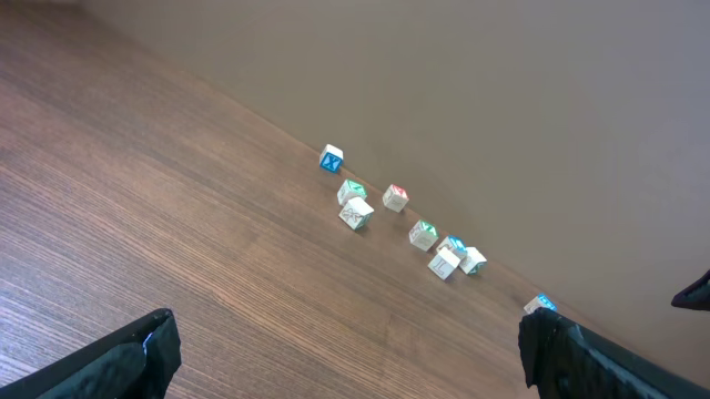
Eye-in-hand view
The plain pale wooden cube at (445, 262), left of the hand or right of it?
right
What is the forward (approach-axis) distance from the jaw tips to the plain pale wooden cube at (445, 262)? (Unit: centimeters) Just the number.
34.3
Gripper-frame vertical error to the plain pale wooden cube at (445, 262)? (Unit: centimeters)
22.7 down
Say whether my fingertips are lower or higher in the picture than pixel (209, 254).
lower
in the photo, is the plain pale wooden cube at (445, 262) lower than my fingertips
no
